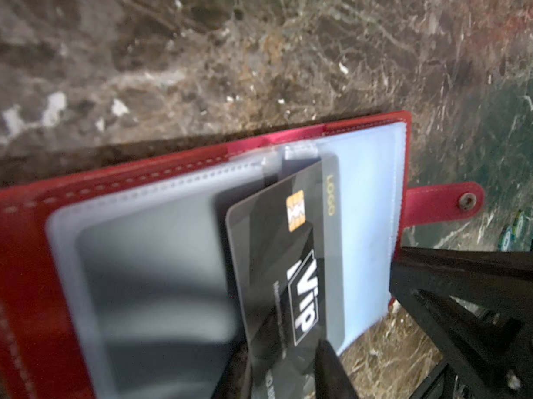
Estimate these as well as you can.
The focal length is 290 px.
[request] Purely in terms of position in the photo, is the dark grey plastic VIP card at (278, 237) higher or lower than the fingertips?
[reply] higher
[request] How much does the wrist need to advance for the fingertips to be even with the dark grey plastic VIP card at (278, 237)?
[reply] 1.1 centimeters
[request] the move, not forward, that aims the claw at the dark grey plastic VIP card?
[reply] 0.0 centimeters right; 3.6 centimeters up
